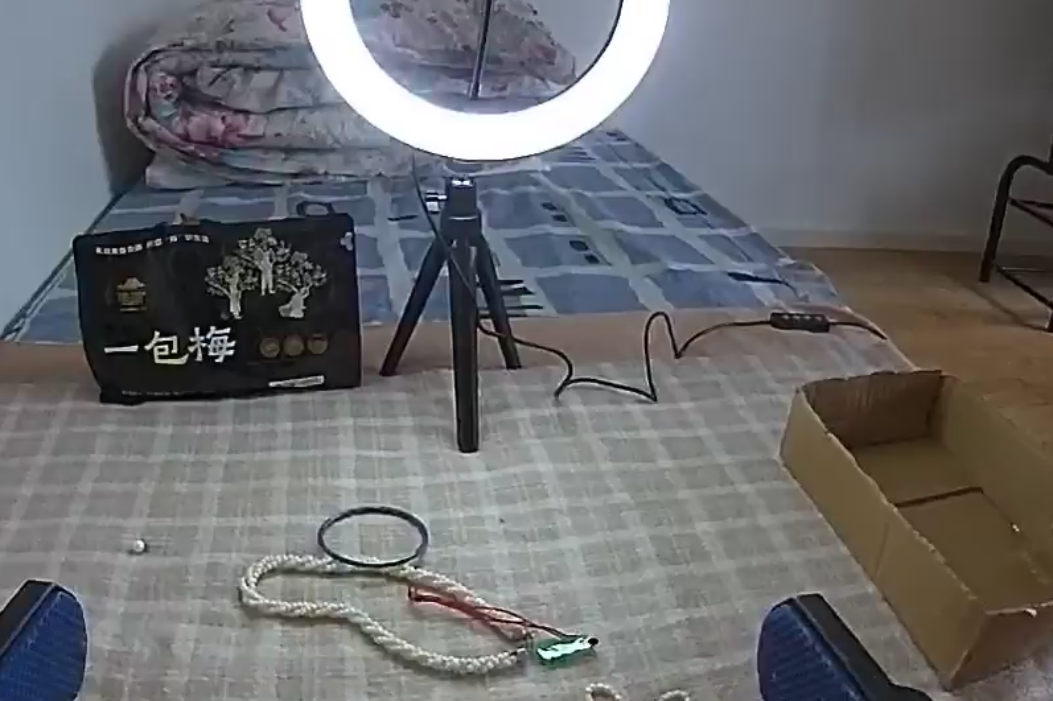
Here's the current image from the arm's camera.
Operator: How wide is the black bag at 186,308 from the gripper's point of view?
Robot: approx. 14.4 centimeters
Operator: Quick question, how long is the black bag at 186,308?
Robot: approx. 23.2 centimeters
